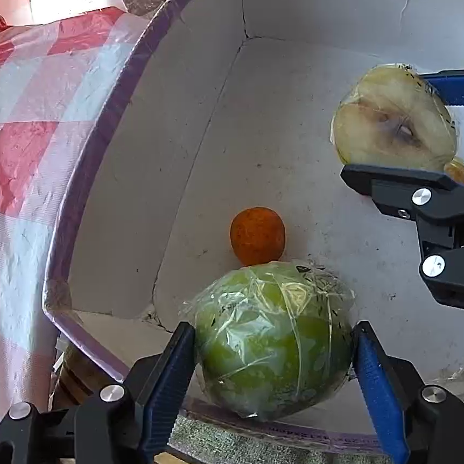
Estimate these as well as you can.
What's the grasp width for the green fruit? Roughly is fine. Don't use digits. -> five centimetres
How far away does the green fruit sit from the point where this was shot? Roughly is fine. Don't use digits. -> ten centimetres
